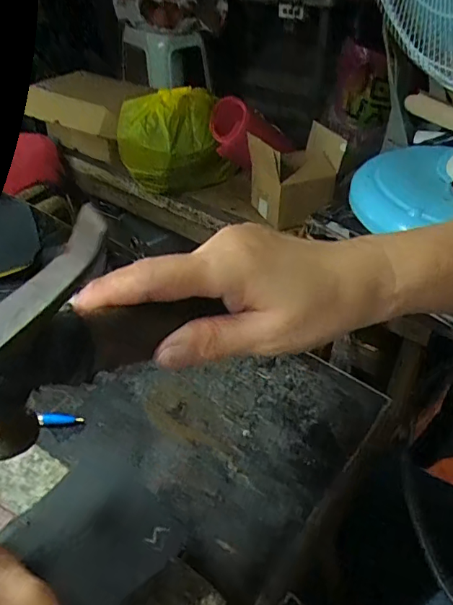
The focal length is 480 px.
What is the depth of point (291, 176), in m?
0.964
